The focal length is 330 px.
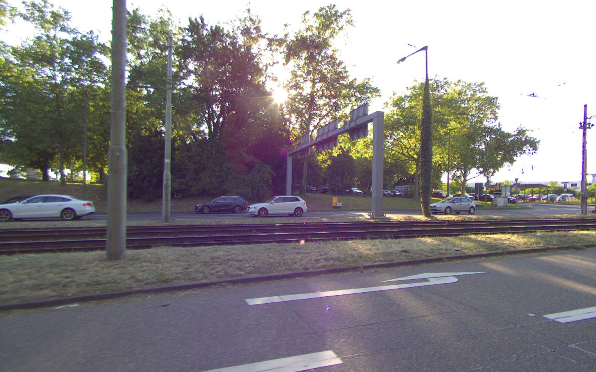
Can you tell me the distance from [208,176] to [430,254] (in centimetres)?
3000

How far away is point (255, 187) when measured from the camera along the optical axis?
35826mm

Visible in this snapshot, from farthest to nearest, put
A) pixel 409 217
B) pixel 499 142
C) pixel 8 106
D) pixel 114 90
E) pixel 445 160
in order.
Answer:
pixel 499 142 → pixel 445 160 → pixel 8 106 → pixel 409 217 → pixel 114 90

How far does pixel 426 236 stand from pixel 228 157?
29890 mm

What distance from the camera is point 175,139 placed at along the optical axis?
3385cm

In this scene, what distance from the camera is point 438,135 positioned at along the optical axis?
38.2 meters

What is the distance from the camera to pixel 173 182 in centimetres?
3252

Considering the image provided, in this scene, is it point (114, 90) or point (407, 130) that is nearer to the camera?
point (114, 90)

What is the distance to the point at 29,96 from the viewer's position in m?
30.1

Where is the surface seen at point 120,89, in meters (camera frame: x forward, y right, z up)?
(6.10, -3.28, 1.70)

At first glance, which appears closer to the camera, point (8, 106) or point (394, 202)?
point (8, 106)

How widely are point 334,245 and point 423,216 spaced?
12.7 metres

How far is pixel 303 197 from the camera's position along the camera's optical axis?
23424 mm

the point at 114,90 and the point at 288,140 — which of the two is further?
the point at 288,140

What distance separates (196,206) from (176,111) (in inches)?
369

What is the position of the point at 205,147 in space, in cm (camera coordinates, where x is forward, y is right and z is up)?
(3561, -1001, 399)

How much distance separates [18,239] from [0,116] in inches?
1137

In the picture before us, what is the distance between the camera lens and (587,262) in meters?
6.81

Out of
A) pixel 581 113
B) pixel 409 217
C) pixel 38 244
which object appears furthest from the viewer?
pixel 581 113

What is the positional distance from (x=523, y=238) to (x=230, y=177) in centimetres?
3016

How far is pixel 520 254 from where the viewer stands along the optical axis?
299 inches

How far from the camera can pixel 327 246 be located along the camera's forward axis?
7.25m

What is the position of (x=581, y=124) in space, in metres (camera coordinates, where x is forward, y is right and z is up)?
(25.20, 21.74, 4.57)
